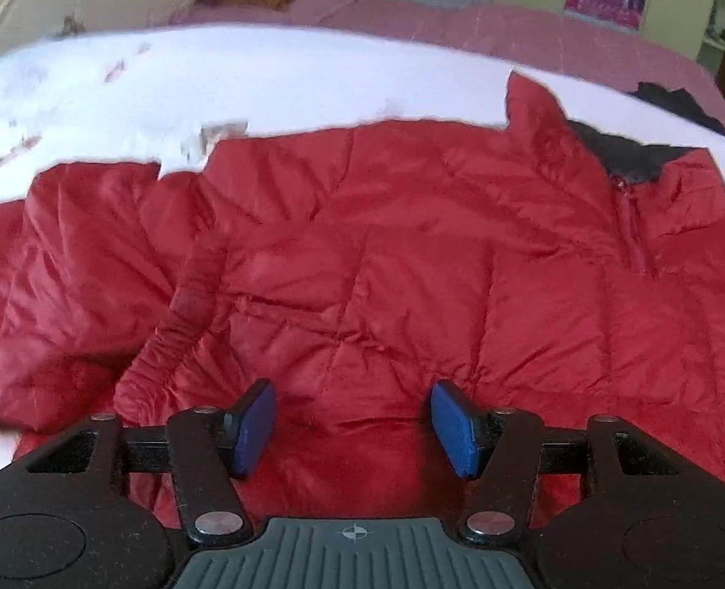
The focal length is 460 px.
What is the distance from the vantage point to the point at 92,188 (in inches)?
8.24

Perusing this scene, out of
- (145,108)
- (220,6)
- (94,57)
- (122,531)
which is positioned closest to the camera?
(122,531)

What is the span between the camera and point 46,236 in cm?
18.6

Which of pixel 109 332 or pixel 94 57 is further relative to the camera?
pixel 94 57

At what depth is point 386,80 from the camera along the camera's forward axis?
1.122 ft

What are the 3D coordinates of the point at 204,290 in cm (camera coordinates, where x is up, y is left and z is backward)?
(0.1, 6.1, -17.1)

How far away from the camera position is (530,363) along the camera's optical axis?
0.519 ft

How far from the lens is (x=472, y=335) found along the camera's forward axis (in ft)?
0.533

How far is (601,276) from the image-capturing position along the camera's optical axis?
0.185 m

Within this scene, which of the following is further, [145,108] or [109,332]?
[145,108]

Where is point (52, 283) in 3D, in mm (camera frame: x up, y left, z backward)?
(4, 136, -172)

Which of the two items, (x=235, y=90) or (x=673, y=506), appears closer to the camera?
(x=673, y=506)

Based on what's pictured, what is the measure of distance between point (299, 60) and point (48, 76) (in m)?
0.285

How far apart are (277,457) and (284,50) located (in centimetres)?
36.4

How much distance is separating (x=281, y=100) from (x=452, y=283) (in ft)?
0.715

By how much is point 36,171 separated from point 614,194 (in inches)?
15.03

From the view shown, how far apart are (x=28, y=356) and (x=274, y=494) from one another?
113mm

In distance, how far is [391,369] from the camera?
161 millimetres

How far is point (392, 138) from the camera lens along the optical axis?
0.245m

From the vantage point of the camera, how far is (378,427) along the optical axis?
0.148 m

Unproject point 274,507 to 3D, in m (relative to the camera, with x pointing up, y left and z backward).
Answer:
(-0.064, 0.026, -0.129)

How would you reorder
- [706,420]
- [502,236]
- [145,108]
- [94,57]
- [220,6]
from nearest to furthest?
[706,420], [502,236], [145,108], [94,57], [220,6]

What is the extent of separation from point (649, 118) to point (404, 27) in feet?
3.753
